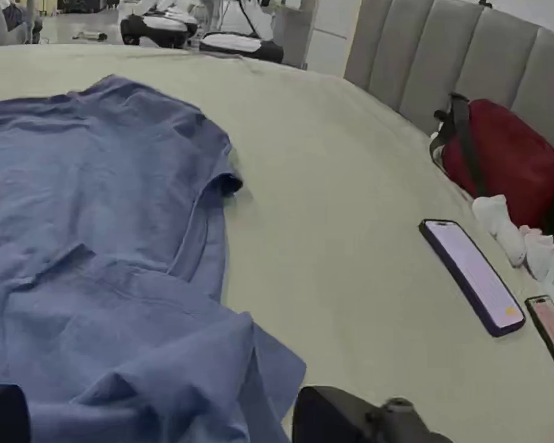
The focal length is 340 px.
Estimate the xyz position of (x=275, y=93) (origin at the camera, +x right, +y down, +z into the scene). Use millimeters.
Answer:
(8, -267, 690)

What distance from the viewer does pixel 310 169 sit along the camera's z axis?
422 millimetres

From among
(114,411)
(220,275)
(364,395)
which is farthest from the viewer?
(220,275)

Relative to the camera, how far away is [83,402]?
0.366 ft

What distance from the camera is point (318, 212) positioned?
1.135 feet

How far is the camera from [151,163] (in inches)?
12.06

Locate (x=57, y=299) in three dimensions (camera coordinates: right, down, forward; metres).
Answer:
(-0.122, 0.045, 0.160)

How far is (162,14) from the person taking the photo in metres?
3.23

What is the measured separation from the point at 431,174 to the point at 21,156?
59.7 cm

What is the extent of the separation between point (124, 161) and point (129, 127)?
81 millimetres

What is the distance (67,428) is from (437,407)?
22.8 centimetres

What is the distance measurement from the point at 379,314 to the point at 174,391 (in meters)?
0.18

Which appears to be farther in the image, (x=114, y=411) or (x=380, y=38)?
(x=380, y=38)

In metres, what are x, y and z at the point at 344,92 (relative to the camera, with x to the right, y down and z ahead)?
(0.199, -0.346, 0.899)

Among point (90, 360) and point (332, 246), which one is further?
point (332, 246)

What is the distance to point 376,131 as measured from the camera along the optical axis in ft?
2.17

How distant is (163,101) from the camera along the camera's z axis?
0.38 meters

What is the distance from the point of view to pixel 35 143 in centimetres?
28.9

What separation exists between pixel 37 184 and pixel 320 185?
0.982ft

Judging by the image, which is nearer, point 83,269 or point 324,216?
point 83,269

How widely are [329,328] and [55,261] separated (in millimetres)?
189

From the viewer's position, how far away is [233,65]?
0.85 meters

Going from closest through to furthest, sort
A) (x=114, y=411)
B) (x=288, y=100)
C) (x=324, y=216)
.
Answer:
(x=114, y=411) < (x=324, y=216) < (x=288, y=100)
